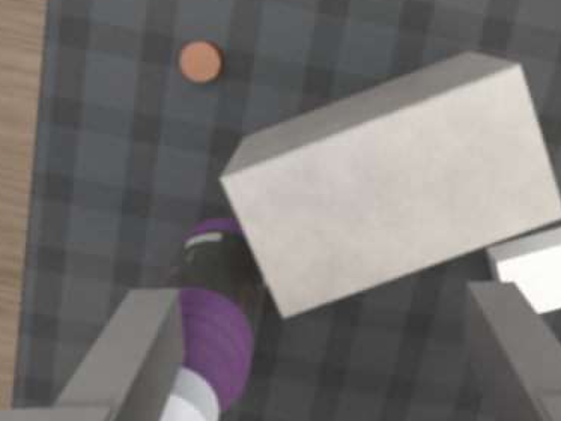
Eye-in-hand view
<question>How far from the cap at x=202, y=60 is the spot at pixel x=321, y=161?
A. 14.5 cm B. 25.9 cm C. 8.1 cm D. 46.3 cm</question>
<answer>C</answer>
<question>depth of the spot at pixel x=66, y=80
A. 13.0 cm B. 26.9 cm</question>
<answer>B</answer>
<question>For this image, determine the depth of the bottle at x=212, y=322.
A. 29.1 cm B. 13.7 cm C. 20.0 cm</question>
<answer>C</answer>
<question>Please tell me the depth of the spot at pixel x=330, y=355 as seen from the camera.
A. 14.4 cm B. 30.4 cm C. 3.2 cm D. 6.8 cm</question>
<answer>B</answer>
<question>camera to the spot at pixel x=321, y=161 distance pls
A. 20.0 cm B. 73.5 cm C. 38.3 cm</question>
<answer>A</answer>
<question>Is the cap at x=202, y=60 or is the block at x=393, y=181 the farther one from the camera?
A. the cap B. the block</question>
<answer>A</answer>
